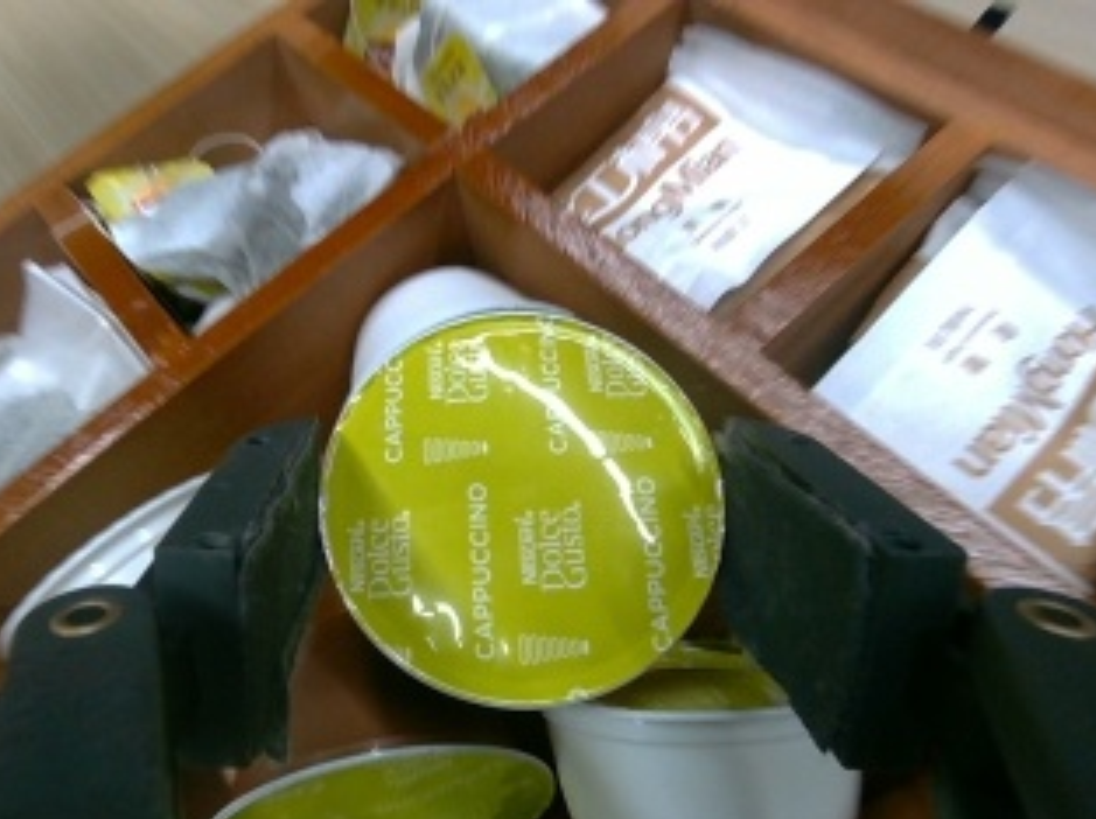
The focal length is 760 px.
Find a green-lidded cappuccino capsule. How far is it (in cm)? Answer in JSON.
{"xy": [519, 505], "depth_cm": 8.8}
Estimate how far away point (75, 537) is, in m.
0.137
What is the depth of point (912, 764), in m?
0.068
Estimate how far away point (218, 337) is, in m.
0.134
